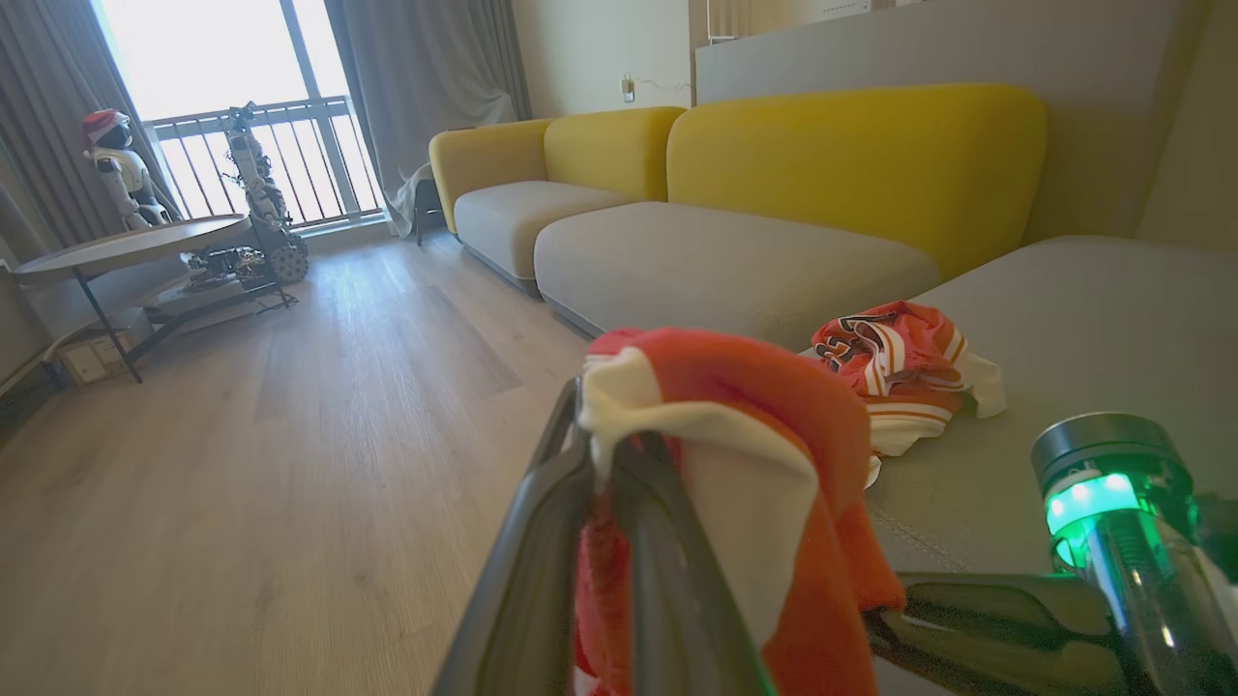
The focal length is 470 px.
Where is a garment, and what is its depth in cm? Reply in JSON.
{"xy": [896, 351], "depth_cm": 44.3}
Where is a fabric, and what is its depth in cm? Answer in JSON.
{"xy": [646, 264], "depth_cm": 113.4}
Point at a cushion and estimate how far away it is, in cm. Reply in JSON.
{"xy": [505, 214], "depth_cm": 199.3}
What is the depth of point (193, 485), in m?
1.121
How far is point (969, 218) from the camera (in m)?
0.984
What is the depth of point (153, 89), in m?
2.679
